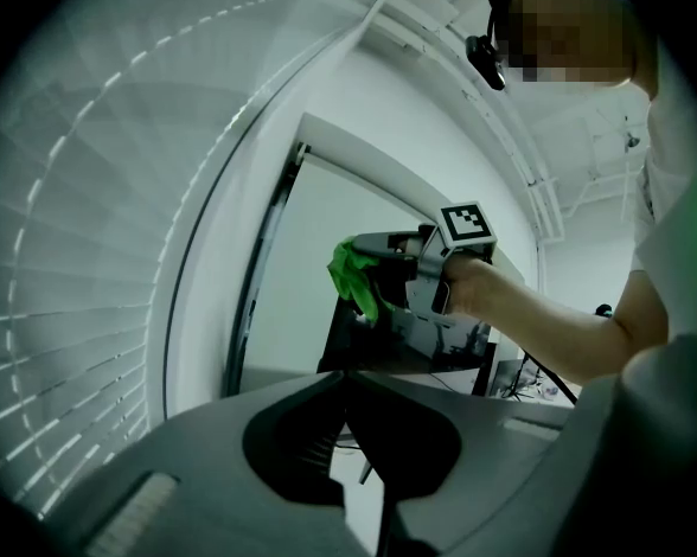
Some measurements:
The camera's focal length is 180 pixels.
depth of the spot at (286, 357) 56.4 cm
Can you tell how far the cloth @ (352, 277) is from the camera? 27.5 cm
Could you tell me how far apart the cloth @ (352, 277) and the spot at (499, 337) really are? 192.9 cm
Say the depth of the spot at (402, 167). 69.7 cm
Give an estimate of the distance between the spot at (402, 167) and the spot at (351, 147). 23.3 cm
